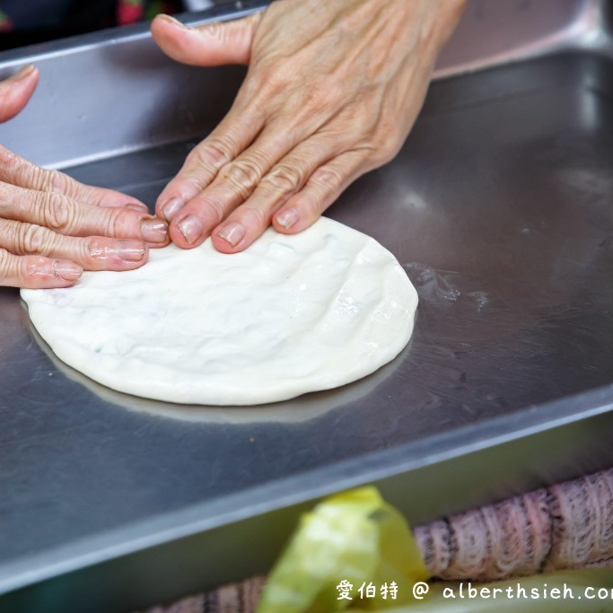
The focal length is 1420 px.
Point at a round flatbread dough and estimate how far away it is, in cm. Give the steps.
Location: (236, 319)
Edges: (43, 336), (415, 302)
Span in the image = sqrt((415 - 43)**2 + (336 - 302)**2) = 374 px
Physical span ~ 17.0 cm
Depth = focal length * physical span / span in the image = 1420 * 17.0 / 374 = 64.5 cm
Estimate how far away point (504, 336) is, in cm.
64.7
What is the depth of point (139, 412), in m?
0.616
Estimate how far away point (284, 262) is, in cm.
67.6
